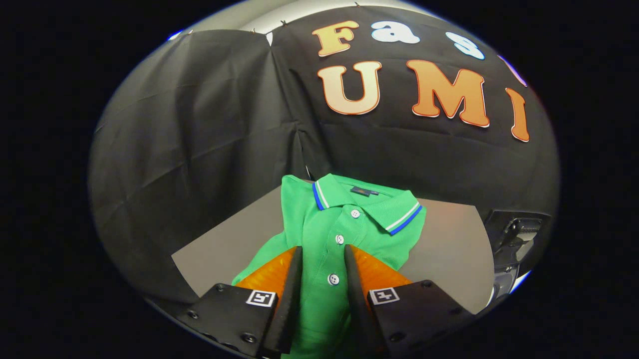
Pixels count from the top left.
Of the two, the point at <249, 119> and the point at <250, 225>, which is closest to the camera?
The point at <250, 225>.
Which one is less deep in the scene, the point at <311, 158> or the point at <224, 149>?
The point at <224, 149>.
Estimate the true distance between the point at <311, 158> and the point at <250, 225>.
736mm.
how far away is the point at <378, 84> from the camera in this shot
577mm.
